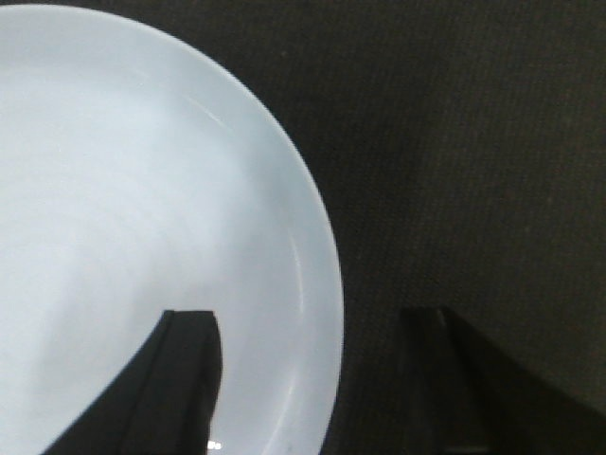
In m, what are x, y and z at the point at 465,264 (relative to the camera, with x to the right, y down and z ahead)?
(0.053, 0.017, 0.154)

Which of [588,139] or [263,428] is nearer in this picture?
[263,428]

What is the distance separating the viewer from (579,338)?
0.15m

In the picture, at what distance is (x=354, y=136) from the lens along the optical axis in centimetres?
15.4

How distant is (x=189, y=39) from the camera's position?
0.15m

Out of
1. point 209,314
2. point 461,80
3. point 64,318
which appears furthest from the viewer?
point 461,80

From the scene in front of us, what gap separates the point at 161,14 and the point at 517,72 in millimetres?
122

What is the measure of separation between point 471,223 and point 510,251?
0.053 ft

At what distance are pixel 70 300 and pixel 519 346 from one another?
0.462 feet

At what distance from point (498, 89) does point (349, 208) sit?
0.07 metres

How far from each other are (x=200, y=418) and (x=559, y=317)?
125mm

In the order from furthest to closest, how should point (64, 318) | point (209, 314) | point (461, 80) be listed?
1. point (461, 80)
2. point (64, 318)
3. point (209, 314)

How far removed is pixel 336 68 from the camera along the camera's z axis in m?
0.16

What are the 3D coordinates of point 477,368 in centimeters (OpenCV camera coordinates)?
(3.0, 2.7, 8.1)

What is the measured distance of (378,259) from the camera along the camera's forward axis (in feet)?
0.49

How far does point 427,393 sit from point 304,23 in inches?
4.94

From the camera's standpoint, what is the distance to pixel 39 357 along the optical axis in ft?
0.45

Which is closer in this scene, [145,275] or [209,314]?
[209,314]

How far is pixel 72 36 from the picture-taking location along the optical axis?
0.14m

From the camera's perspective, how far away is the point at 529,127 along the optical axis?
160 mm

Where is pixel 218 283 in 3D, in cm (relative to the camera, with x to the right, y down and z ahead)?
(-2.6, 2.2, 14.2)

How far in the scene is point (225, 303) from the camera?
14.2 cm
